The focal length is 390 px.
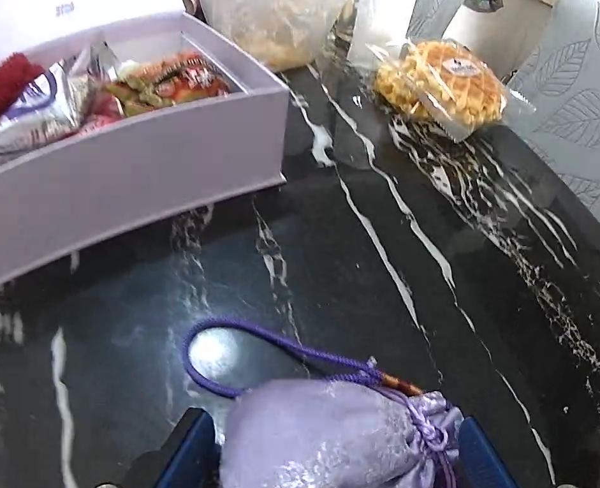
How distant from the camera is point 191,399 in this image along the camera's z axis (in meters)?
0.13

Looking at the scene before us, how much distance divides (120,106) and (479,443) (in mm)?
268

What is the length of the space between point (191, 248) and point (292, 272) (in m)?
0.05

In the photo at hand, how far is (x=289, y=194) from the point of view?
0.712 feet

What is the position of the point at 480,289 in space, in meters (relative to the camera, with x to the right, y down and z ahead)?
(0.091, 0.021, 0.182)

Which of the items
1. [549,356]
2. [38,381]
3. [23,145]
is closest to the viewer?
[38,381]

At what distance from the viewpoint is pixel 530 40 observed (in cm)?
170.8

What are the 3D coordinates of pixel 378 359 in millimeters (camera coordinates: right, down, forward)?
(31, 46, 149)

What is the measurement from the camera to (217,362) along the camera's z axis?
0.14 metres

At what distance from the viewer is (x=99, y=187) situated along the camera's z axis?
0.17 m

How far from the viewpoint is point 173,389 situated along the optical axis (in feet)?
0.44

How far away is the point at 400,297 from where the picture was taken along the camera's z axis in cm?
17.3

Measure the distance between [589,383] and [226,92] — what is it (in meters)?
0.25

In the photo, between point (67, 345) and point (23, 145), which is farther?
point (23, 145)

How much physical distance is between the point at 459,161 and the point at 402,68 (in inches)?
3.52

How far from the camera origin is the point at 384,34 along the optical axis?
35.2 cm

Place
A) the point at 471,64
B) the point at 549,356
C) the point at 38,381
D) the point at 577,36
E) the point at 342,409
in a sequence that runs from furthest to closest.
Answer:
the point at 577,36, the point at 471,64, the point at 549,356, the point at 38,381, the point at 342,409

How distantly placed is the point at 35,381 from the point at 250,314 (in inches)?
3.87

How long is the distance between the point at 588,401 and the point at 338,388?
136 mm

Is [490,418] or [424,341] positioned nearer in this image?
[490,418]

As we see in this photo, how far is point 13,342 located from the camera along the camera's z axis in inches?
5.41

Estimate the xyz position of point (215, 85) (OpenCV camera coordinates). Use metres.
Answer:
(-0.051, -0.095, 0.217)
